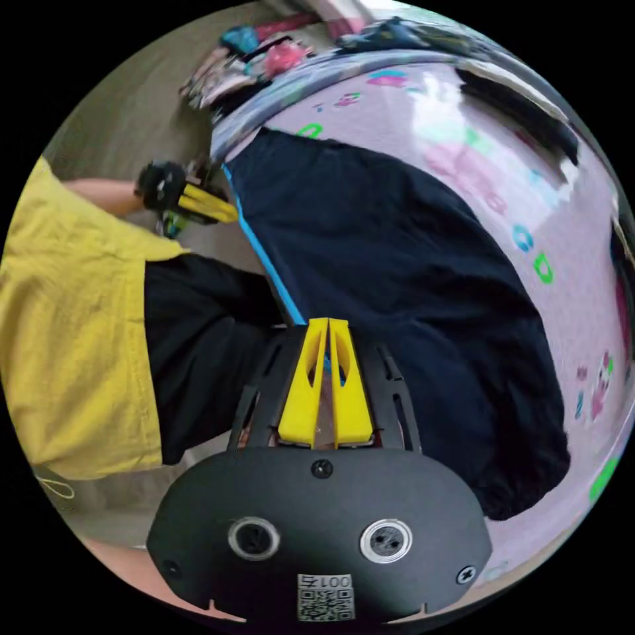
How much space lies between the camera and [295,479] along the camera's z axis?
0.134ft

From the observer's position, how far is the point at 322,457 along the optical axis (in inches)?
1.83

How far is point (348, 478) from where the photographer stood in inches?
1.61
